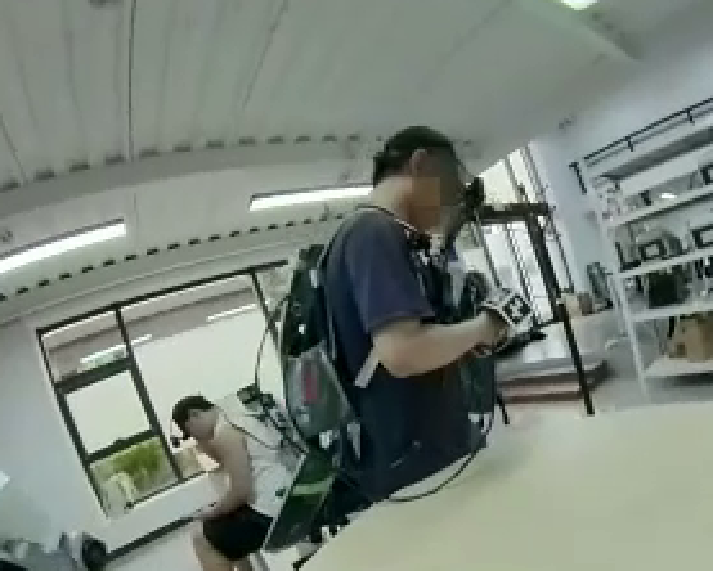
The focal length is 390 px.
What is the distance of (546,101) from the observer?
3.646 meters

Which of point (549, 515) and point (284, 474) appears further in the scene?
point (284, 474)

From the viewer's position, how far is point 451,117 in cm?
377.7

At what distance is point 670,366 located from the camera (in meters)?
2.588

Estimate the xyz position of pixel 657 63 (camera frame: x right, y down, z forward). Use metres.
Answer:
(2.444, -2.135, 2.719)

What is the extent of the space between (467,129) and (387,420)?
3.983 metres

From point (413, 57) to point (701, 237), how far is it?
2518 millimetres

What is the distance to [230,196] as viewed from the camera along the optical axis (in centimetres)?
396.7

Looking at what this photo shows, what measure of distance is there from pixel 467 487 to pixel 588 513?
299 millimetres

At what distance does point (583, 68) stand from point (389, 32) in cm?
201.3

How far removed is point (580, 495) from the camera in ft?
1.614

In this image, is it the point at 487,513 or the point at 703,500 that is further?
the point at 487,513

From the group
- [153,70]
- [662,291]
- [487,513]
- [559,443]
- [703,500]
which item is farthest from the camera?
[662,291]

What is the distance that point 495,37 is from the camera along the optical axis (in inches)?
105.92

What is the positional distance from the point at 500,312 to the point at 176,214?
12.456 feet

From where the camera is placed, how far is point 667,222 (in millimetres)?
2672

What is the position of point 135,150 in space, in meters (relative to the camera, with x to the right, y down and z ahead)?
(-1.583, -1.007, 2.766)

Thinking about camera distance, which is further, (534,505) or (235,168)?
(235,168)

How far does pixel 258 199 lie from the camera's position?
344.3 cm

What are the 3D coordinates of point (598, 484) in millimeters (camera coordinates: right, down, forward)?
(391, 314, 495)

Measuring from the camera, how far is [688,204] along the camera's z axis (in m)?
2.424

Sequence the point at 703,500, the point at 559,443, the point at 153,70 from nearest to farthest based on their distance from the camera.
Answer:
the point at 703,500, the point at 559,443, the point at 153,70

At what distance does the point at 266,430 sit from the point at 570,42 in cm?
361.8
